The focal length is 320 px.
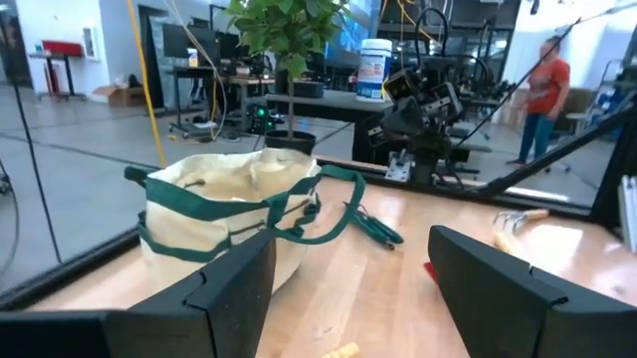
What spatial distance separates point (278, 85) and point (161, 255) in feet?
3.481

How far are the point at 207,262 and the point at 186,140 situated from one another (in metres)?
4.376

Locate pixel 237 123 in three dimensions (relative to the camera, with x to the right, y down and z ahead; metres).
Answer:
(-1.246, -0.877, 4.797)

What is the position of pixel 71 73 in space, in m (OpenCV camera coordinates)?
(-4.042, -1.774, 5.153)

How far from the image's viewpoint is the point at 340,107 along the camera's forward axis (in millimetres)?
1085

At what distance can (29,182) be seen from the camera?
2.682m

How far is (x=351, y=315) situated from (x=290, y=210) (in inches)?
6.26

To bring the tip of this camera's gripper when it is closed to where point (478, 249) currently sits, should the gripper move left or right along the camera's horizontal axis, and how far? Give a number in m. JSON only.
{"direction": "right", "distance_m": 0.032}

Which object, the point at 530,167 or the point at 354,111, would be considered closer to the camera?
the point at 530,167

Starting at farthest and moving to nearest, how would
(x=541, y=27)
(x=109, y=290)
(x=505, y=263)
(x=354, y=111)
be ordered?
(x=541, y=27) → (x=354, y=111) → (x=109, y=290) → (x=505, y=263)

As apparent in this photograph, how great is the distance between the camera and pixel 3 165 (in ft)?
9.661

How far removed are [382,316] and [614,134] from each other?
2.202 ft

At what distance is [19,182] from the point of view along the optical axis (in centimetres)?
266.6

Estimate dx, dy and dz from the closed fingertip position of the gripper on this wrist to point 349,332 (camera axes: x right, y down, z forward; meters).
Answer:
(0.019, 0.132, 0.214)

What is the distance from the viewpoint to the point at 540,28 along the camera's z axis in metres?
3.965

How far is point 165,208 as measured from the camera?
24.8 centimetres

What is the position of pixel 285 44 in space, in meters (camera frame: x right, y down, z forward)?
(-0.068, -0.261, 0.605)

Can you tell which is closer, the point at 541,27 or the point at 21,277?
the point at 21,277

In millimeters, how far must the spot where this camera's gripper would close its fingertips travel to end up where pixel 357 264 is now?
347

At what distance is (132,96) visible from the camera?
18.270ft

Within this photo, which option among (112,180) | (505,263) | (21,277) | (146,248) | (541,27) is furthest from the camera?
(541,27)

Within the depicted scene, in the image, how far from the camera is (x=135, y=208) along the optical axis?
2.396 metres

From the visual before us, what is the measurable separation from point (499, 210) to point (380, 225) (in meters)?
0.306

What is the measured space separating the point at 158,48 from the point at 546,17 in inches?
200.07

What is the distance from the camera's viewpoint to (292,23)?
585mm

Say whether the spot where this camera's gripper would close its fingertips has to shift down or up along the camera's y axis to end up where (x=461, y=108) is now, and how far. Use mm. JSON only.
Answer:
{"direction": "up", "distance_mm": 141}

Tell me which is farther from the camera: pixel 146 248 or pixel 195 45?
pixel 195 45
